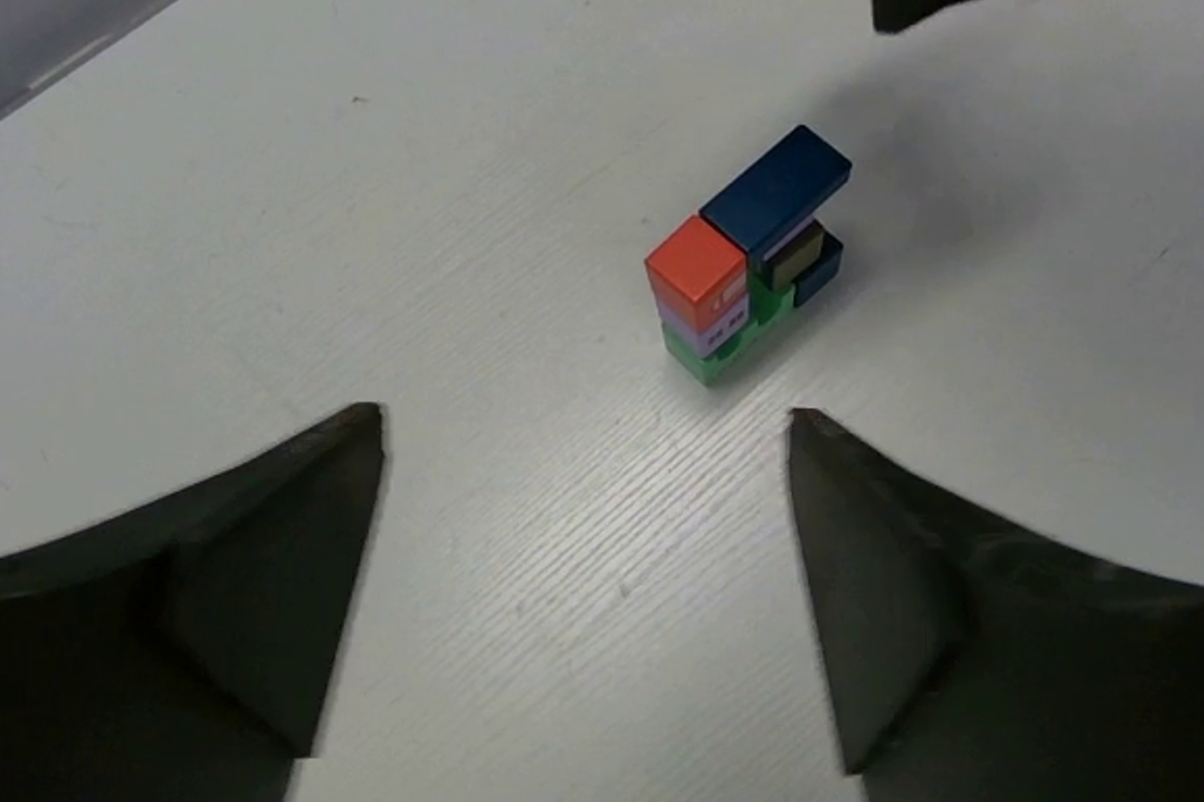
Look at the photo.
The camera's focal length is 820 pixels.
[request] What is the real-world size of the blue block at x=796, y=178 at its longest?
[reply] End to end, the blue block at x=796, y=178 spans about 0.057 meters.
